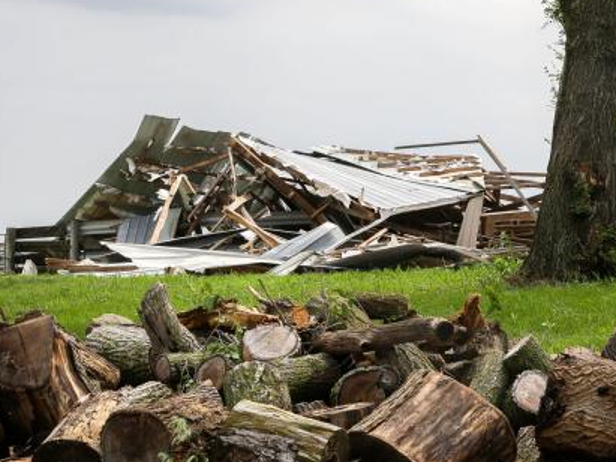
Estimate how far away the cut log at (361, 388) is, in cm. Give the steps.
Endpoints: (330, 391), (390, 389)
Actual size ≈ 37.7 cm
Size in the image = √((390 − 330)² + (391 − 389)²) = 60 px
Focal length ≈ 1220 px
Depth = focal length × actual size / size in the image = 1220 × 37.7 / 60 = 766.6 cm
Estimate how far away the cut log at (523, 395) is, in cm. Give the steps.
Endpoints: (532, 369), (515, 428)
Actual size ≈ 36.7 cm
Size in the image = √((532 − 515)² + (428 − 369)²) = 61 px
Depth = focal length × actual size / size in the image = 1220 × 36.7 / 61 = 734.0 cm
